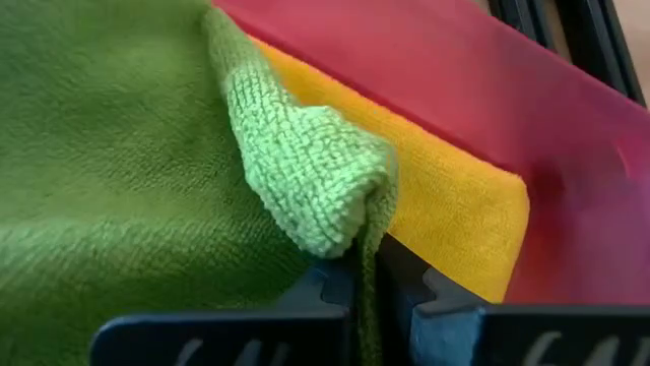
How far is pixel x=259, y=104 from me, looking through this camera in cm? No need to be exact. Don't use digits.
ten centimetres

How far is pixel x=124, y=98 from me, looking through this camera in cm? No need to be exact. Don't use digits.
eleven centimetres

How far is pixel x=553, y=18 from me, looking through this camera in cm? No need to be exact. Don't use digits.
twenty-two centimetres

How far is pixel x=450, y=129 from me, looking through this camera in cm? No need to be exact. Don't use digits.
sixteen centimetres

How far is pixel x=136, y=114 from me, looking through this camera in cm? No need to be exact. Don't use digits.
eleven centimetres

